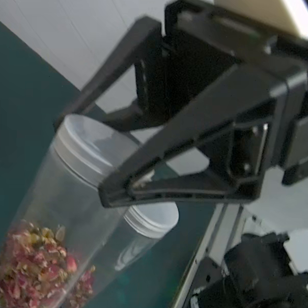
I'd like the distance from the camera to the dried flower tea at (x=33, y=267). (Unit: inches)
approx. 7.5 in
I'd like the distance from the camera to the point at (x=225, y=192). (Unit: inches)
approx. 7.4 in
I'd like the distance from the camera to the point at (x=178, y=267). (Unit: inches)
approx. 22.5 in
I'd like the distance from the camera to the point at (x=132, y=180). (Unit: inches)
approx. 6.6 in
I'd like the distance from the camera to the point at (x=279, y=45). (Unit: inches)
approx. 7.8 in
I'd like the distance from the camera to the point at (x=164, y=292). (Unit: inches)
approx. 20.4 in
